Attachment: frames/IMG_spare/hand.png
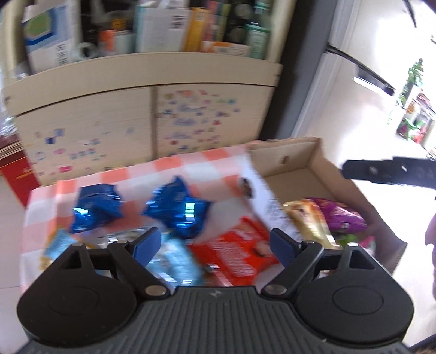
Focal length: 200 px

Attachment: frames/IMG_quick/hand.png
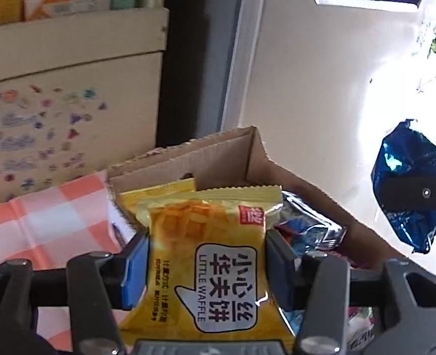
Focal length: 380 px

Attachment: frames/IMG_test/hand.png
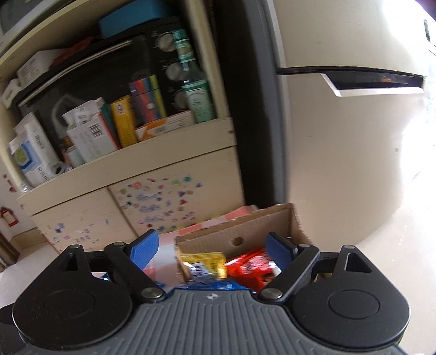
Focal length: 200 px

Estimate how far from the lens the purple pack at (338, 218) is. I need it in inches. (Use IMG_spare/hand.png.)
10.7
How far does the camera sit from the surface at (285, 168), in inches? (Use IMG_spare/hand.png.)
15.5
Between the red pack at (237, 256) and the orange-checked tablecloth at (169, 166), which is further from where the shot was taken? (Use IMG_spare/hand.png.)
orange-checked tablecloth
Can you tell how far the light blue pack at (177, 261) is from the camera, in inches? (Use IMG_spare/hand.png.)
8.4
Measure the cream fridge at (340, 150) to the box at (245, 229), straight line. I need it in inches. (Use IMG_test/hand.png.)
8.9
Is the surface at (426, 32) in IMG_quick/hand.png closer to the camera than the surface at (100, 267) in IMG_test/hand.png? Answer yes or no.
no
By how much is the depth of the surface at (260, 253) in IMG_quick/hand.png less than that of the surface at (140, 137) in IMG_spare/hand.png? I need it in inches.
8.7
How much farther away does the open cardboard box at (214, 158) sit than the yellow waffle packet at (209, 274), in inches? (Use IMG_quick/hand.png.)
11.4
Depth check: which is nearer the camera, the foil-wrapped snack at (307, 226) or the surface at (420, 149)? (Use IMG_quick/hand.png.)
surface at (420, 149)
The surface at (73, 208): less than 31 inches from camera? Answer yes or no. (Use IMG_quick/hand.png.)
yes
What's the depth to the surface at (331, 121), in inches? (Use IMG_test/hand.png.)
11.0
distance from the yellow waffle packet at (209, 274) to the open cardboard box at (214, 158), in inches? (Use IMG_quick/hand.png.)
11.7
